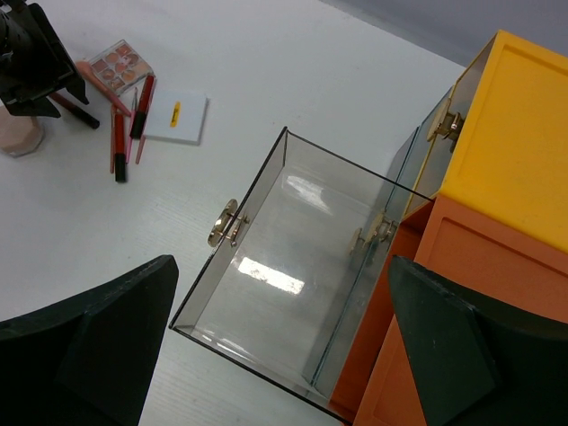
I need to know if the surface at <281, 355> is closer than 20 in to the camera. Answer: yes
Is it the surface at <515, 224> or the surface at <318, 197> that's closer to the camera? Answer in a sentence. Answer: The surface at <515, 224> is nearer.
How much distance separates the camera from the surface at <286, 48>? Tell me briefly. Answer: Approximately 21.6 in.
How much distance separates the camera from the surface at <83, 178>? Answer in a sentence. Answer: The camera is 18.3 in from the surface at <83, 178>.
